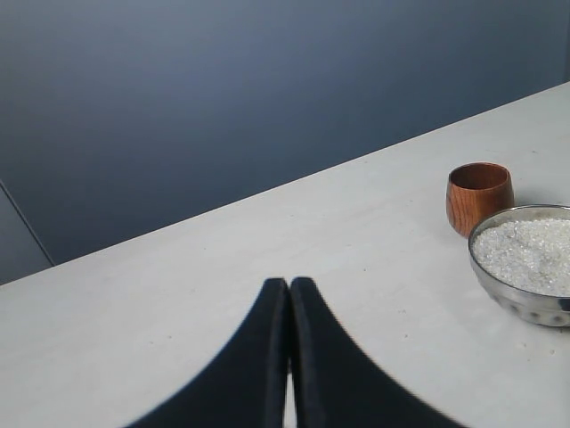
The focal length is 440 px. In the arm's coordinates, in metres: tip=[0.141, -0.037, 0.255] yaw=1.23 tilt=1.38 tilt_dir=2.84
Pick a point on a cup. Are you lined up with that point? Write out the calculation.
Cup: at (479, 195)
Going straight down, the gripper lands: below the picture
Offset right in the picture ~ 0.185 m
Offset up in the picture ~ 0.347 m
Picture right, in the arm's axes = (cos(yaw), sin(yaw)) = (cos(1.23), sin(1.23)) = (0.334, 0.942)
Picture up, in the arm's axes = (-sin(yaw), cos(yaw)) = (-0.942, 0.334)
Move = offset right * picture right + offset up * picture up = 0.185 * (0.334, 0.942) + 0.347 * (-0.942, 0.334) = (-0.265, 0.290) m
New position = tip + move = (0.141, -0.037) + (-0.265, 0.290) = (-0.124, 0.253) m
Distance to move = sqrt((-0.265)**2 + 0.290**2) = 0.393 m
Lined up (within 0.02 m)? 0.393 >= 0.02, so no
